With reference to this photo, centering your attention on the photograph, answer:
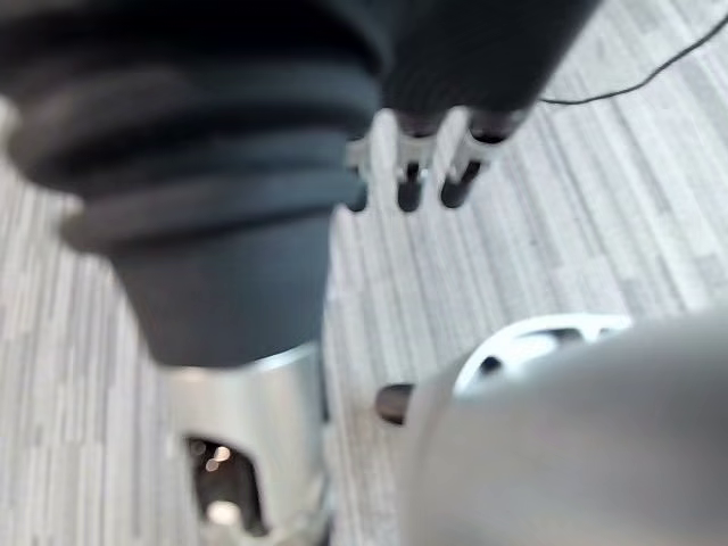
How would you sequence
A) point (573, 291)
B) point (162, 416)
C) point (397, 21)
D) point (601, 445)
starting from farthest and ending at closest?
point (162, 416), point (573, 291), point (601, 445), point (397, 21)

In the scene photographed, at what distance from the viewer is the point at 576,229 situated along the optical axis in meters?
0.521

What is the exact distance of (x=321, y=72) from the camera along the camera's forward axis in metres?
0.042

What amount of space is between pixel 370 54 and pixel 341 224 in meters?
0.661

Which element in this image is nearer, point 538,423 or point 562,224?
point 538,423

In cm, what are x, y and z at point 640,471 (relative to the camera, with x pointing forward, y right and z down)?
(12.9, 10.9, 7.1)

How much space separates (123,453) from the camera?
791 millimetres

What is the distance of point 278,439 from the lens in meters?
0.054

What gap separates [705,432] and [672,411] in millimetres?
11

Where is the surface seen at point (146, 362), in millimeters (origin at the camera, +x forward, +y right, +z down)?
(836, -507, 189)

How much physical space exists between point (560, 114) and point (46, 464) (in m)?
1.462

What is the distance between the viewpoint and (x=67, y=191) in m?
0.042

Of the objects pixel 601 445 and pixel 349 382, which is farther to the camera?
pixel 349 382

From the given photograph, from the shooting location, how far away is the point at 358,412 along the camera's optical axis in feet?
1.891

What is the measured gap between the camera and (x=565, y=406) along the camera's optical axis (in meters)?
0.164

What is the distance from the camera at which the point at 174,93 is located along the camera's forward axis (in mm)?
37

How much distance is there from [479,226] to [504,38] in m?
0.564

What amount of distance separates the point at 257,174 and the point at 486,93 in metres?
0.049

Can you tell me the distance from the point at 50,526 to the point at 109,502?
0.257m

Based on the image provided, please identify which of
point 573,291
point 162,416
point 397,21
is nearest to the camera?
point 397,21

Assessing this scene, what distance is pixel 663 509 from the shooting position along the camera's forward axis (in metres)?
0.121

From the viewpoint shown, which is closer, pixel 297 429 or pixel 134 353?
pixel 297 429

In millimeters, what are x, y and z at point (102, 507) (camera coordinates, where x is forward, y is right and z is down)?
(777, -577, 513)
